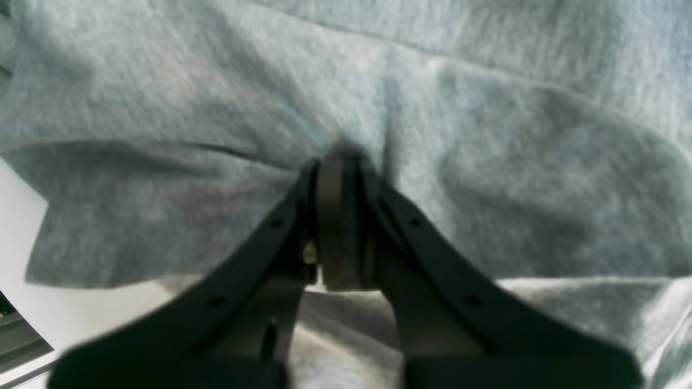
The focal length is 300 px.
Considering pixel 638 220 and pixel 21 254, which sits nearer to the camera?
pixel 638 220

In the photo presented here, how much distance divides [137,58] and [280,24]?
57 mm

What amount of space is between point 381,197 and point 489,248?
0.044m

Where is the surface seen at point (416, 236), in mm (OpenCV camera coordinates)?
(17, 11, 75)

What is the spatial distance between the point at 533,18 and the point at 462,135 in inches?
1.79

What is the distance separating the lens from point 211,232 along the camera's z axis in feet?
0.398

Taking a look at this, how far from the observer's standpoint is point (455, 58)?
0.107 m

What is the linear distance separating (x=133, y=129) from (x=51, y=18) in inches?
2.39

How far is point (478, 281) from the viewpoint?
61 millimetres

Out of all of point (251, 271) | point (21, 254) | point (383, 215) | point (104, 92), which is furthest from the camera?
point (21, 254)

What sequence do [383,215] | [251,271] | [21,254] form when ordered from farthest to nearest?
1. [21,254]
2. [383,215]
3. [251,271]

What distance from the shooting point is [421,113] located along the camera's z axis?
0.104 meters

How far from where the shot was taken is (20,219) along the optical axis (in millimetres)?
162

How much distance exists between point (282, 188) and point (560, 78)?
10.4 cm

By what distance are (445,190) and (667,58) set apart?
0.078 m

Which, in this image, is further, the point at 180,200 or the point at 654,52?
the point at 180,200

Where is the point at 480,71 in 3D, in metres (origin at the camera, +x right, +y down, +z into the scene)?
(0.047, -0.044, 0.104)

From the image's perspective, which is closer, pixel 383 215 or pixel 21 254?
pixel 383 215

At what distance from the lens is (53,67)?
0.124 metres

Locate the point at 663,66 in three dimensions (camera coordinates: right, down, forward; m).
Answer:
(0.098, -0.040, 0.090)

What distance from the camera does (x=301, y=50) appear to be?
10.9 cm

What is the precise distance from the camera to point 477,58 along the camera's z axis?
0.105 meters

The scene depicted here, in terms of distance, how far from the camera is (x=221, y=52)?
0.366 ft
